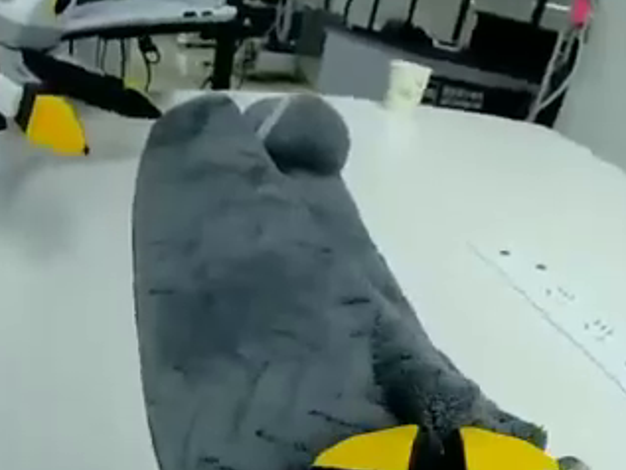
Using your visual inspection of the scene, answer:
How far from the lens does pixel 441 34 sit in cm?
409.1

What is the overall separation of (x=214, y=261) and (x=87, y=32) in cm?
36.6

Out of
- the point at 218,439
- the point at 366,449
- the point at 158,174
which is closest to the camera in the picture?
the point at 366,449

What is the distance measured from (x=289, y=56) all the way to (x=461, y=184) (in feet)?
14.63

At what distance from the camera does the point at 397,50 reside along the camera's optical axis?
1999 millimetres

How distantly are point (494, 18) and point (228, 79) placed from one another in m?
3.44

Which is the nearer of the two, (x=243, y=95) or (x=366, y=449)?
(x=366, y=449)

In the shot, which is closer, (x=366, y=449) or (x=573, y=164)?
(x=366, y=449)

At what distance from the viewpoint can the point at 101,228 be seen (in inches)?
10.68

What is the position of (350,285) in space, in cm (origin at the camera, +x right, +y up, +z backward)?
(1.6, -2.1, -17.7)

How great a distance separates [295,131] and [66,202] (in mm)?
193

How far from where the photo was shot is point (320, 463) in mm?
86

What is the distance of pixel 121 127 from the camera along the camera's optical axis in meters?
0.45

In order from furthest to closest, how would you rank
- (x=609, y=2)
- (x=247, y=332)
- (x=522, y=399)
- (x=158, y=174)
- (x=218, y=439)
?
(x=609, y=2) → (x=158, y=174) → (x=522, y=399) → (x=247, y=332) → (x=218, y=439)

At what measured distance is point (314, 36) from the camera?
14.639 feet

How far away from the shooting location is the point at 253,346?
0.15 m

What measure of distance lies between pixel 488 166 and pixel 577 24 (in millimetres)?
2214

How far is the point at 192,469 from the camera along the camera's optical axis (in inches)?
4.57

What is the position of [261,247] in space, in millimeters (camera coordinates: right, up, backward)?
(-24, -6, -195)

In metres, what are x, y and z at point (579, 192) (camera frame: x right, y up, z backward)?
(0.372, 0.062, -0.503)

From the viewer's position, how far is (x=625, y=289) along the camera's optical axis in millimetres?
292

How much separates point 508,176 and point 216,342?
458mm
